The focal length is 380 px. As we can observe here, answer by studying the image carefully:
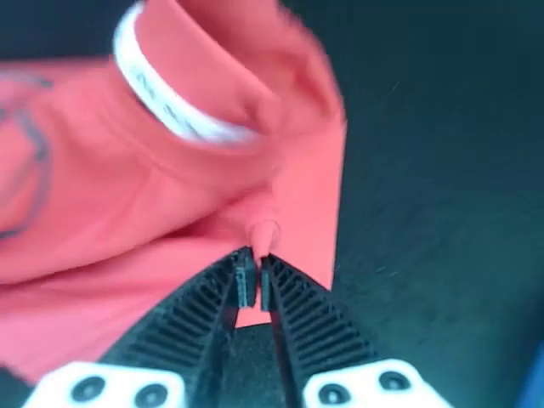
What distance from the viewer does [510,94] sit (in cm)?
20.7

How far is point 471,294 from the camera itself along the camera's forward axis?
0.211 meters

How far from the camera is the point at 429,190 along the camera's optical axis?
0.682ft

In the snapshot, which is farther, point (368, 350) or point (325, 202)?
point (325, 202)

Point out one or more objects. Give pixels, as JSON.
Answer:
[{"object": "white collar label", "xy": [166, 105]}]

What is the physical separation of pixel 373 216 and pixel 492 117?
82 millimetres

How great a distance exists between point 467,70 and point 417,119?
36 millimetres

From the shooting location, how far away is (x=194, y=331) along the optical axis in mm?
93

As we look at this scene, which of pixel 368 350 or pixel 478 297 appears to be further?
pixel 478 297

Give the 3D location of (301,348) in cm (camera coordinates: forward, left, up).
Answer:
(8.8, -0.8, -3.4)

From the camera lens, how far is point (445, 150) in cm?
20.7

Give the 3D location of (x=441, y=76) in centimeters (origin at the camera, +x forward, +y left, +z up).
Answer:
(20.6, -9.2, 6.4)

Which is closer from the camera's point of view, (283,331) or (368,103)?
(283,331)

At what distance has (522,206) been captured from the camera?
8.24 inches

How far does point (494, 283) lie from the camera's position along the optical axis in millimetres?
211

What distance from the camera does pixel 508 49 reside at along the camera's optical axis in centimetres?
20.6

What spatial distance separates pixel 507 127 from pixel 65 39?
0.239 m
